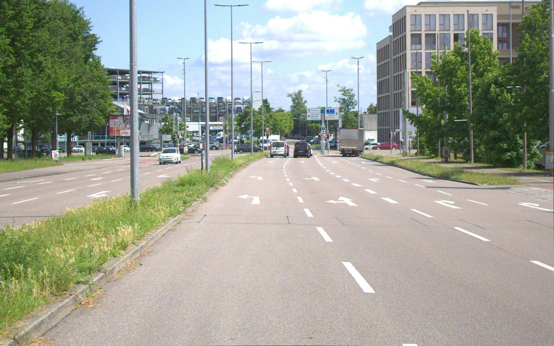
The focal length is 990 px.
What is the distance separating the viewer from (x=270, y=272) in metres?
12.2

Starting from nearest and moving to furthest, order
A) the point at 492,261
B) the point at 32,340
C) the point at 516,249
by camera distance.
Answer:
the point at 32,340
the point at 492,261
the point at 516,249

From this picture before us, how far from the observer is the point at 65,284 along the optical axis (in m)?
9.38

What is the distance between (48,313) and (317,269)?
5098mm

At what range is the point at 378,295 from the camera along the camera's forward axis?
10305mm

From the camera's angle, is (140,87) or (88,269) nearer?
(88,269)

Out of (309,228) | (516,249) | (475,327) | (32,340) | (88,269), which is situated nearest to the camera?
(32,340)

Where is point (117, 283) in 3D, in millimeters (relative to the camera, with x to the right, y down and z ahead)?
(-1724, 1246, 10827)

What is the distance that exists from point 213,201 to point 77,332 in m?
20.2

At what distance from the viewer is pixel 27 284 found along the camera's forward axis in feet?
28.8

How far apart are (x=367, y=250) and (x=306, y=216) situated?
751cm

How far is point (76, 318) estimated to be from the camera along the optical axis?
850 cm

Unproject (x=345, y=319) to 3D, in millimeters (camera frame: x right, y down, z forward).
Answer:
(632, 1338, 8852)

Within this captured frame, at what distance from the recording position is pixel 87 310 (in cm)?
908

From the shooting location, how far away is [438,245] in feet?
53.2

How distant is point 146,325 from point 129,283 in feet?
8.70

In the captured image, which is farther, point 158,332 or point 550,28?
point 550,28

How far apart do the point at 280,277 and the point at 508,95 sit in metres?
55.1

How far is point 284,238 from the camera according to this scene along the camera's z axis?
56.2 ft

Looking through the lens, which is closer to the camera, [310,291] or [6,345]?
[6,345]

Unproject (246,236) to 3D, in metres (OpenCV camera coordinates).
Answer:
(-0.51, 1.17, 17.36)

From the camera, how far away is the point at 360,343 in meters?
7.63

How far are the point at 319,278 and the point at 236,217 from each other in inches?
412
